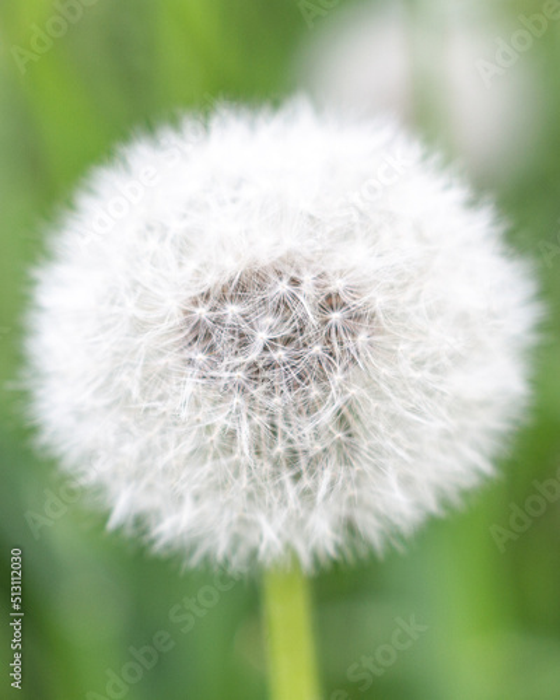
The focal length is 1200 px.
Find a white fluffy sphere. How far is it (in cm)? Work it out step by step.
Pixel: (279, 336)
Edges: (31, 345), (531, 332)
Size in the image = sqrt((531 - 31)**2 + (345 - 332)**2) = 500 px
True size ~ 4.4 cm
Depth = focal length * true size / size in the image = 1200 * 4.4 / 500 = 10.6 cm
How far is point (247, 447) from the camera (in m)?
0.100
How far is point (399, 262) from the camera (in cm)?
10.4
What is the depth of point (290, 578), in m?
0.110
